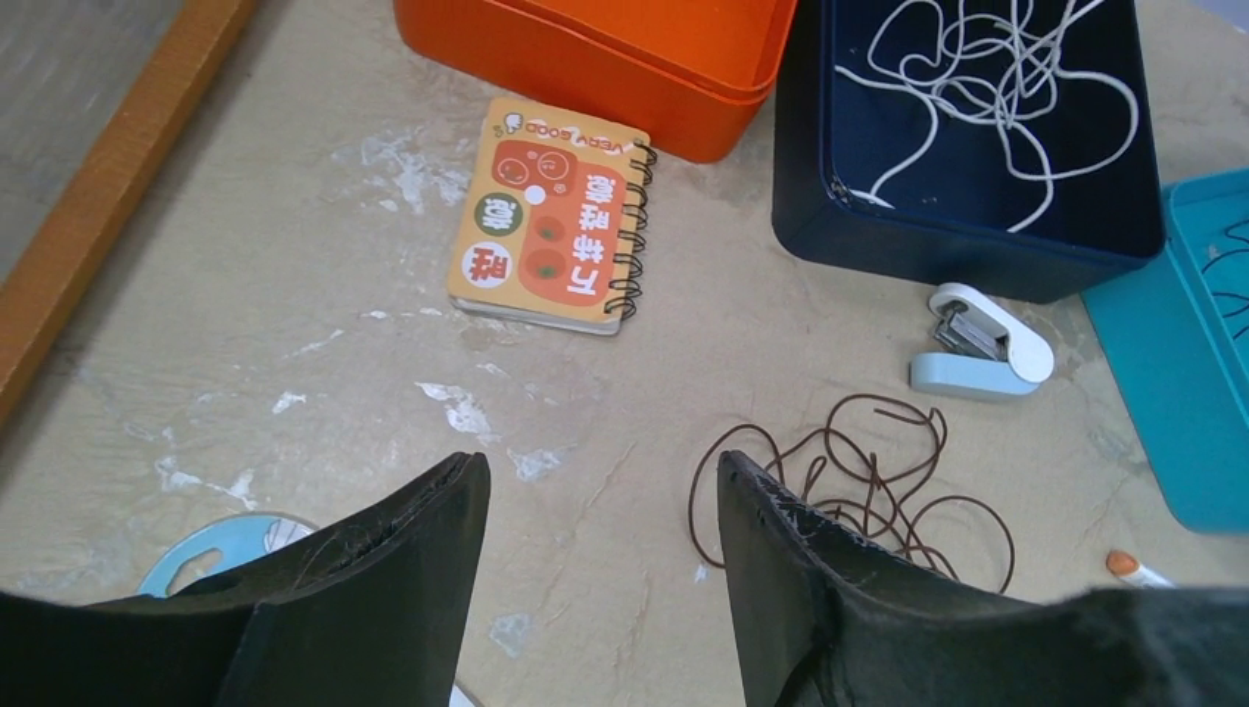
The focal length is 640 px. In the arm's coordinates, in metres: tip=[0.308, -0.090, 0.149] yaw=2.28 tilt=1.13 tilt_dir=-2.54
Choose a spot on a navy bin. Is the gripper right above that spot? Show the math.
Navy bin: at (852, 128)
Where the gripper would land: (547, 502)
Gap right in the picture: about 0.162 m
Gap up in the picture: about 0.205 m
Picture right, in the arm's axes = (cos(yaw), sin(yaw)) = (cos(2.28), sin(2.28)) = (-0.651, 0.759)
Picture up, in the arm's axes = (-sin(yaw), cos(yaw)) = (-0.759, -0.651)
Move = gap right * picture right + gap up * picture up = 0.162 * (-0.651, 0.759) + 0.205 * (-0.759, -0.651) = (-0.261, -0.010) m
Target = tip + move = (0.308, -0.090) + (-0.261, -0.010) = (0.047, -0.100) m
Distance to move = sqrt((-0.261)^2 + (-0.010)^2) = 0.261 m
Lined up (within 0.02 m)? 0.261 >= 0.02, so no
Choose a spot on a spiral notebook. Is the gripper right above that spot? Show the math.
Spiral notebook: at (548, 242)
Where the gripper would land: (547, 502)
Gap right in the picture: about -0.005 m
Gap up in the picture: about 0.116 m
Picture right, in the arm's axes = (cos(yaw), sin(yaw)) = (cos(2.28), sin(2.28)) = (-0.651, 0.759)
Picture up, in the arm's axes = (-sin(yaw), cos(yaw)) = (-0.759, -0.651)
Move = gap right * picture right + gap up * picture up = -0.005 * (-0.651, 0.759) + 0.116 * (-0.759, -0.651) = (-0.085, -0.079) m
Target = tip + move = (0.308, -0.090) + (-0.085, -0.079) = (0.223, -0.169) m
Distance to move = sqrt((-0.085)^2 + (-0.079)^2) = 0.116 m
Lined up (within 0.02 m)? 0.116 >= 0.02, so no
